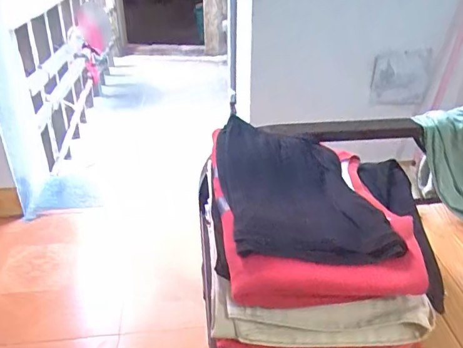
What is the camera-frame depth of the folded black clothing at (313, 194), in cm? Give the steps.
Edge pixels: (234, 240), (404, 241)
Physical size across the line of sight ≈ 21.8 cm
Apparent size = sqrt((404 - 234)^2 + (241 - 240)^2) = 170 px
Focal length ≈ 460 px
Distance = focal length * physical size / apparent size = 460 * 21.8 / 170 = 59.0 cm
